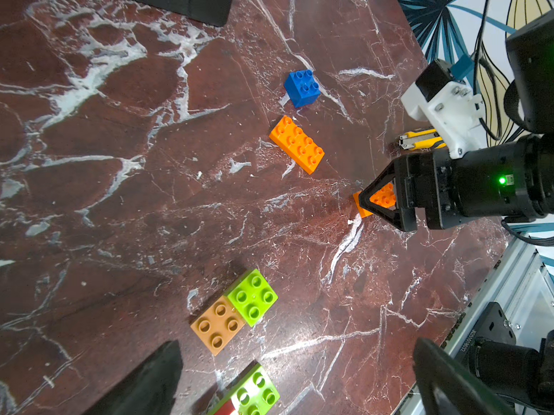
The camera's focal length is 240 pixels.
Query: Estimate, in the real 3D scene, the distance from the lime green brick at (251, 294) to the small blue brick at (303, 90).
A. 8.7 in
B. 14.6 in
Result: A
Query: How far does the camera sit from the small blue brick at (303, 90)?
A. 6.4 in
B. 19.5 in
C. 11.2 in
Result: C
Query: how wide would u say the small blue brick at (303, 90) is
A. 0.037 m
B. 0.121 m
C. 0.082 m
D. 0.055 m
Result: A
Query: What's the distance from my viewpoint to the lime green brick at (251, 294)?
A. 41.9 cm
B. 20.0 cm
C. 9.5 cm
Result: B
